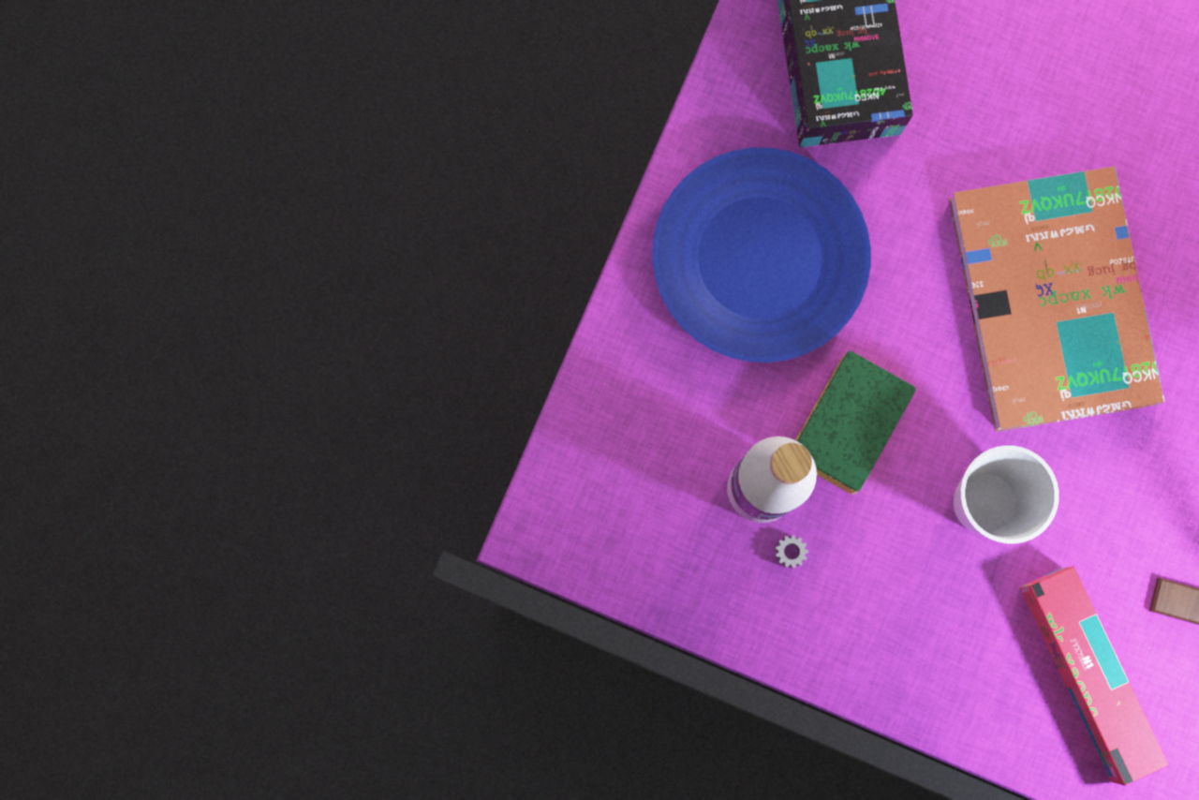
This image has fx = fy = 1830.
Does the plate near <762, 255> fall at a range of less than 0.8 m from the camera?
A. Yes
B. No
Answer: B.
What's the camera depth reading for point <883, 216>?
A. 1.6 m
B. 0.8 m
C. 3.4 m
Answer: A.
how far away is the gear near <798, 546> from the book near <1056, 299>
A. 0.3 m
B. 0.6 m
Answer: A.
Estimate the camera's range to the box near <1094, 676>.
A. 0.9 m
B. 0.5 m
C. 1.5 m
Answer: C.
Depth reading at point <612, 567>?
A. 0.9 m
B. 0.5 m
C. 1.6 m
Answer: C.
